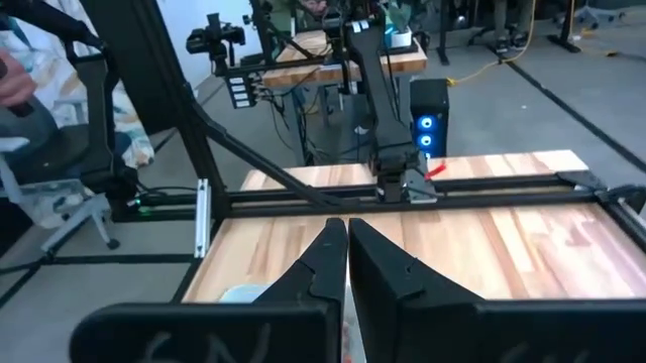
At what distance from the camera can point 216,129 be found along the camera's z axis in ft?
1.95

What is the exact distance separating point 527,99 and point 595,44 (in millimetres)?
1799

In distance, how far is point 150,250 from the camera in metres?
1.96

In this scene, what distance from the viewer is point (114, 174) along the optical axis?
27.28 inches

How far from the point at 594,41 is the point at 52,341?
5588 mm

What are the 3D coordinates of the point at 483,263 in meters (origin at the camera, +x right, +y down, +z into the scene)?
(0.259, 0.134, 0.519)

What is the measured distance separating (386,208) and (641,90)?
3.37 m

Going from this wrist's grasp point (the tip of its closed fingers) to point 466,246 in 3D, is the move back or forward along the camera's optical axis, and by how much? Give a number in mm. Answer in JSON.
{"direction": "forward", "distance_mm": 444}

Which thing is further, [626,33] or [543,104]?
[626,33]

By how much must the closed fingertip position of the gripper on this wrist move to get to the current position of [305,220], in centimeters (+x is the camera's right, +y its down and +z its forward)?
(-4.3, 6.5, 56.1)

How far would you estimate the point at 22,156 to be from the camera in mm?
1780

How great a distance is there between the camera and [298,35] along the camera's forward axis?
2.40 meters

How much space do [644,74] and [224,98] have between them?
164.16 inches

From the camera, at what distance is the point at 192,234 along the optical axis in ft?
6.66

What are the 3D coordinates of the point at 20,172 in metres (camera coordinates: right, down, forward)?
(-1.595, -0.033, 1.726)

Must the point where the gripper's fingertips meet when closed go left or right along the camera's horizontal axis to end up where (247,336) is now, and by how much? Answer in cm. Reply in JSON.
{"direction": "left", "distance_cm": 1.8}

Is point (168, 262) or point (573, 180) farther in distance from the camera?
point (168, 262)

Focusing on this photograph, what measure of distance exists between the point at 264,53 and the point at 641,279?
173.6cm

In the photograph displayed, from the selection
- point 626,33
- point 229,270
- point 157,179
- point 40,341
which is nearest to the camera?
point 229,270

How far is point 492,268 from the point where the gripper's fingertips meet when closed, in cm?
48.9

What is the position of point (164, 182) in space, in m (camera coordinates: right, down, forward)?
(-1.265, 0.022, 2.637)

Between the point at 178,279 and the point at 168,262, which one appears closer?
the point at 178,279

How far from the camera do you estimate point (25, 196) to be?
1.82 metres

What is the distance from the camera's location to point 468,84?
11.117 feet

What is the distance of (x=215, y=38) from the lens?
1589 mm

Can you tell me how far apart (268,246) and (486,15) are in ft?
15.51

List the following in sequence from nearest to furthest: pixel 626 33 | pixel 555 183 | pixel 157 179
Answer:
1. pixel 555 183
2. pixel 157 179
3. pixel 626 33
